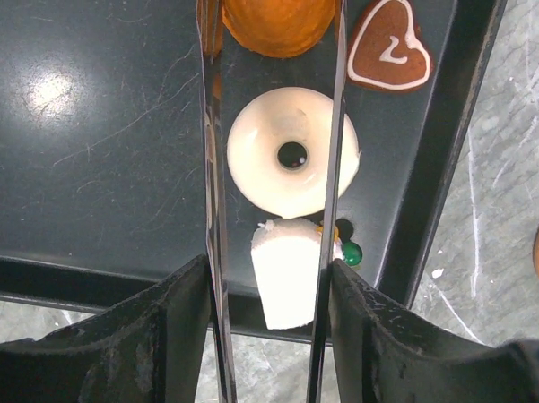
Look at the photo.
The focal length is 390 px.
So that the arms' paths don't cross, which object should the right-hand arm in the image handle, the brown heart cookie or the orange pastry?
the brown heart cookie

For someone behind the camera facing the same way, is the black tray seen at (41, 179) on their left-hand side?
yes

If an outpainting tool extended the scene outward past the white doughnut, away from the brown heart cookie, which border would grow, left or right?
left

